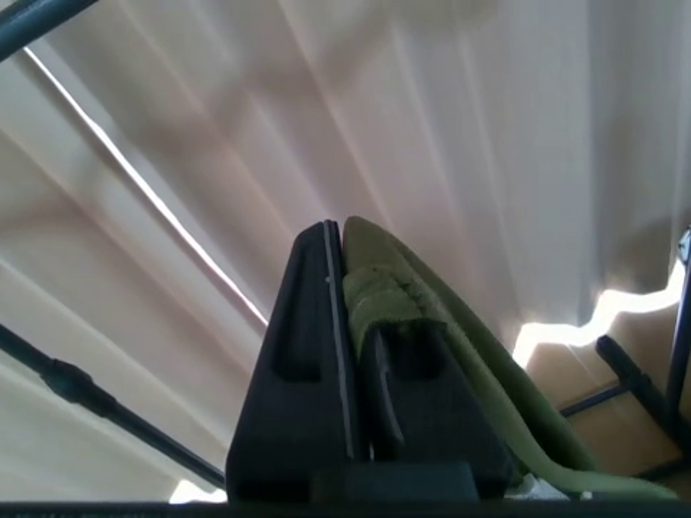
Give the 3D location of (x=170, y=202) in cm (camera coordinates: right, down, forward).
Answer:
(-24.3, -8.0, 64.0)

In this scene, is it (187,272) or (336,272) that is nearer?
(336,272)

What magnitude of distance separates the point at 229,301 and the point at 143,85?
37.4 centimetres

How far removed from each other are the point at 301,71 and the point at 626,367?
945 mm

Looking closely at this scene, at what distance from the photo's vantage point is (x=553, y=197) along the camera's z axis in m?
0.86

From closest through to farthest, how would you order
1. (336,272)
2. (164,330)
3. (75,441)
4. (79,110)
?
(336,272), (79,110), (164,330), (75,441)

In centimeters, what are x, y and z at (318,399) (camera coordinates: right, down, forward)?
(-0.5, 2.3, 8.0)

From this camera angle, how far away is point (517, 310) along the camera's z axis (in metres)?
1.11

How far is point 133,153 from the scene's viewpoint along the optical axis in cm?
58.1

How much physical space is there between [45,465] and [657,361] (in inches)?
52.95

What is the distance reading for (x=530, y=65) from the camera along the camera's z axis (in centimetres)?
68.9

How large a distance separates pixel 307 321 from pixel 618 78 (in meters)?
0.80

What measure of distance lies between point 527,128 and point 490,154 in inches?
2.54

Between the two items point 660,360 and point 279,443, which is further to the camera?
point 660,360

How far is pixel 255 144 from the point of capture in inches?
25.37

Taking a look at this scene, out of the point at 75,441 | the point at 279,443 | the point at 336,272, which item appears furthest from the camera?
the point at 75,441

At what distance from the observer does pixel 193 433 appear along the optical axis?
1.10m

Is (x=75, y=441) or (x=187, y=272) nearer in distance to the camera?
(x=187, y=272)

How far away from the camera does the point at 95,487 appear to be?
1.12m

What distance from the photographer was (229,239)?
2.363 feet

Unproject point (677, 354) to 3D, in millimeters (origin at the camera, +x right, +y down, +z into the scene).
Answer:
(530, 154, 816)

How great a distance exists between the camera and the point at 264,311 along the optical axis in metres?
0.83

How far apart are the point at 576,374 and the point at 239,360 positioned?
75.7cm
